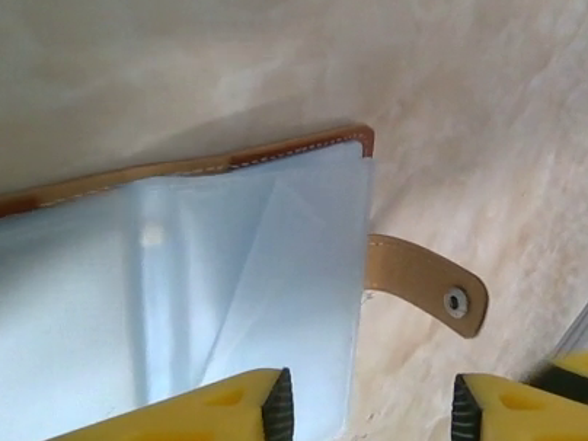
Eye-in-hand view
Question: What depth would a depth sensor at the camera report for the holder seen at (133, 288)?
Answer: 4.6 in.

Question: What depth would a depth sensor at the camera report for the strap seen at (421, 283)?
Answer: 7.3 in.

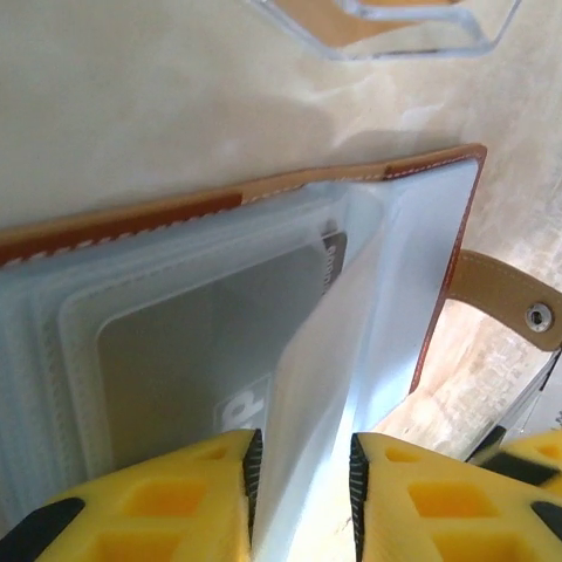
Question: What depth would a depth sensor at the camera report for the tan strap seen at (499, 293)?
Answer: 6.5 in.

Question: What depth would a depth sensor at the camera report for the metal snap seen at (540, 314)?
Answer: 6.2 in.

